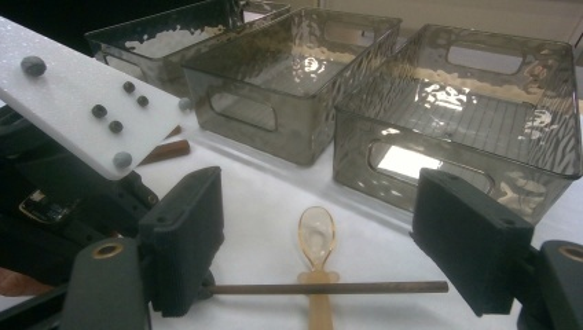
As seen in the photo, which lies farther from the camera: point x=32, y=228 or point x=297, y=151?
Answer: Farther: point x=297, y=151
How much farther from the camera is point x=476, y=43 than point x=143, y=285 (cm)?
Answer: It's 30.8 cm farther away.
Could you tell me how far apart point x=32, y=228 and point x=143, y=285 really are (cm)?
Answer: My estimate is 9.7 cm.
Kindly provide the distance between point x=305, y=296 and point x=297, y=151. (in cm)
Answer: 13.2 cm
